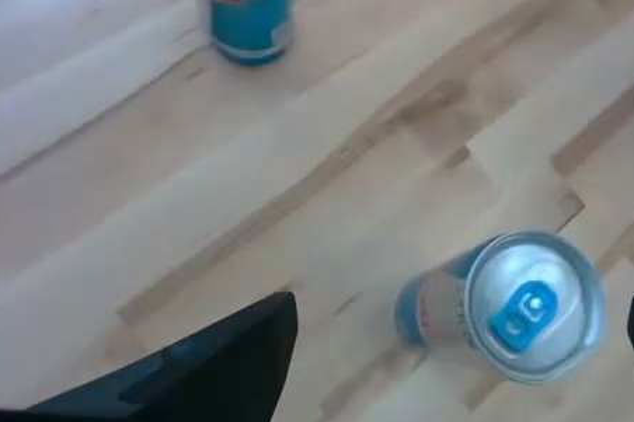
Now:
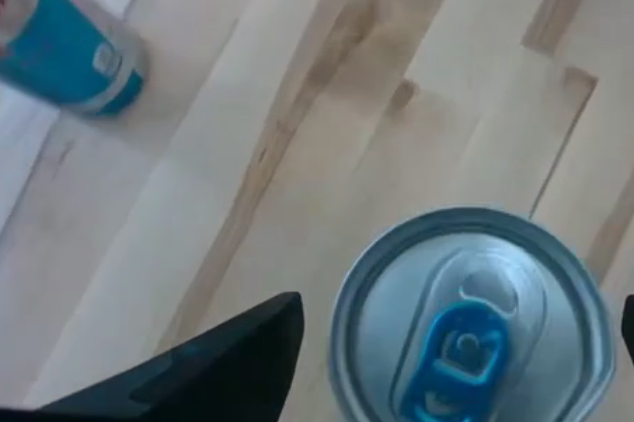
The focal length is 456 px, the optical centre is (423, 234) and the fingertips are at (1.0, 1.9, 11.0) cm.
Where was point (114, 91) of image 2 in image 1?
[265, 53]
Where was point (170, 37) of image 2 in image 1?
[315, 35]
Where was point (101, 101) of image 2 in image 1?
[253, 54]
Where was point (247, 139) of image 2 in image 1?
[339, 133]
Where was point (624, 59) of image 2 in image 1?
[605, 201]
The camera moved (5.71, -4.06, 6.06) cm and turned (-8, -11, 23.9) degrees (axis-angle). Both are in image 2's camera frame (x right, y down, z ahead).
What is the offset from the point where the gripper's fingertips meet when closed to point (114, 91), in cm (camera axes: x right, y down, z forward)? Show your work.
Match in image 1: (265, 53)
Lens distortion: small
Without the rotation = (265, 53) rotated by (8, 11, -23.9) degrees = (279, 54)
Shift in x = 279 - 114 = 165 px
Pixels from centre = 279 - 423 = -144 px
Depth = (focal length * move right - pixels from centre * move ahead) / shift = (456 * 5.71 - (-144) * 6.06) / 165 = (2603.76 - (-872.64)) / 165 = 3476.4 / 165 = 21.1 cm
Right of the camera ~ -14.5 cm
Down from the camera ~ -6.7 cm
From the fingertips = (right, down, depth) - fingertips = (-14.5, -6.7, 21.1) - (1.0, 1.9, 11.0) = (-15.5, -8.6, 10.1) cm
Would the fingertips close on that exact spot? no
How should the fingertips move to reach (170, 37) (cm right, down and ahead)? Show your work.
Match in image 1: (315, 35)
Lens distortion: small
Without the rotation = (315, 35) rotated by (8, 11, -23.9) degrees = (313, 13)
Shift in x = 313 - 170 = 143 px
Pixels from centre = 313 - 423 = -110 px
Depth = (focal length * move right - pixels from centre * move ahead) / shift = (456 * 5.71 - (-110) * 6.06) / 143 = (2603.76 - (-666.6)) / 143 = 3270.36 / 143 = 22.9 cm
Right of the camera ~ -12.9 cm
Down from the camera ~ -10.0 cm
From the fingertips = (right, down, depth) - fingertips = (-12.9, -10.0, 22.9) - (1.0, 1.9, 11.0) = (-13.9, -11.9, 11.9) cm
Would the fingertips close on that exact spot? no
